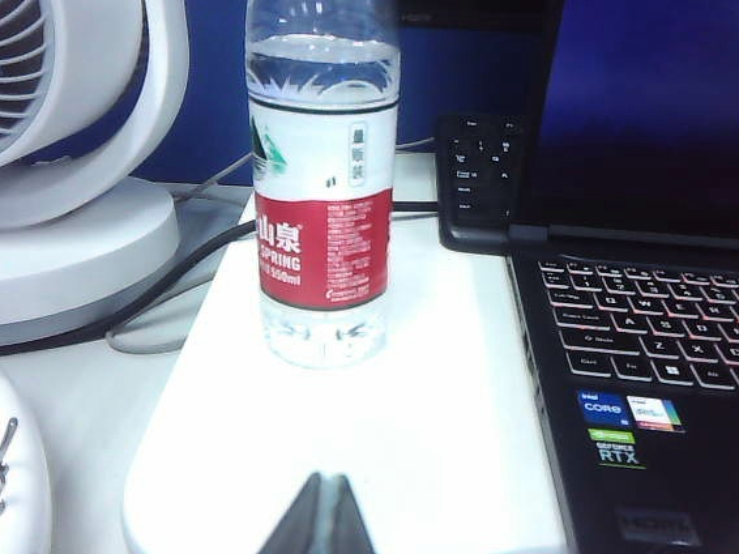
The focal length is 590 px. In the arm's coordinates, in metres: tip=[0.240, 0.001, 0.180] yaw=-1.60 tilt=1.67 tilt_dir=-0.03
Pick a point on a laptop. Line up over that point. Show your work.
Laptop: pixel (662, 358)
Where the gripper would land: below the image
Error right in the image ~ 0.139 m
Error up in the image ~ 0.162 m
Image right, in the arm's axes = (cos(yaw), sin(yaw)) = (cos(-1.60), sin(-1.60)) = (-0.029, -1.000)
Image up, in the arm's axes = (-sin(yaw), cos(yaw)) = (1.000, -0.029)
Move = error right * image right + error up * image up = 0.139 * (-0.029, -1.000) + 0.162 * (1.000, -0.029) = (0.158, -0.144) m
Target = tip + move = (0.240, 0.001) + (0.158, -0.144) = (0.398, -0.143) m
Distance to move = sqrt(0.158**2 + (-0.144)**2) = 0.214 m
Already lined up (within 0.02 m)? 0.214 >= 0.02, so no
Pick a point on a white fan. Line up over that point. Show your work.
White fan: pixel (48, 124)
Where the gripper would land: below the image
Error right in the image ~ -0.178 m
Error up in the image ~ 0.255 m
Image right, in the arm's axes = (cos(yaw), sin(yaw)) = (cos(-1.60), sin(-1.60)) = (-0.029, -1.000)
Image up, in the arm's axes = (-sin(yaw), cos(yaw)) = (1.000, -0.029)
Move = error right * image right + error up * image up = -0.178 * (-0.029, -1.000) + 0.255 * (1.000, -0.029) = (0.260, 0.171) m
Target = tip + move = (0.240, 0.001) + (0.260, 0.171) = (0.500, 0.172) m
Distance to move = sqrt(0.260**2 + 0.171**2) = 0.311 m
Already lined up (within 0.02 m)? 0.311 >= 0.02, so no
